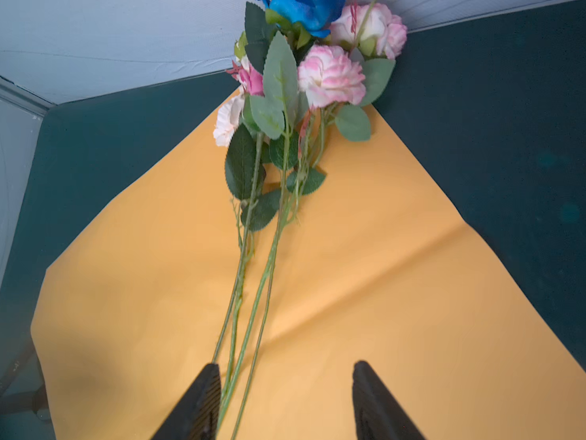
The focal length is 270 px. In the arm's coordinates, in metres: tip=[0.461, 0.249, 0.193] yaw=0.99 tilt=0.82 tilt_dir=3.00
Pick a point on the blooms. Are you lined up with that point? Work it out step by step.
Blooms: pixel (331, 77)
Going straight down, the gripper lands at: (353, 330)
Offset right in the picture ≈ 0.008 m (measured in the arm's xy plane; from this camera angle, the point appears left of the landing spot)
Offset up in the picture ≈ 0.200 m
Picture right, in the arm's axes = (cos(yaw), sin(yaw)) = (cos(0.99), sin(0.99)) = (0.549, 0.836)
Picture up, in the arm's axes = (-sin(yaw), cos(yaw)) = (-0.836, 0.549)
Move = offset right × picture right + offset up × picture up = 0.008 × (0.549, 0.836) + 0.200 × (-0.836, 0.549) = (-0.163, 0.116) m
Goal = tip + move = (0.461, 0.249) + (-0.163, 0.116) = (0.298, 0.365) m
Distance to move = √((-0.163)² + 0.116²) = 0.200 m
Lined up (within 0.02 m)? 0.200 ≥ 0.02, so no
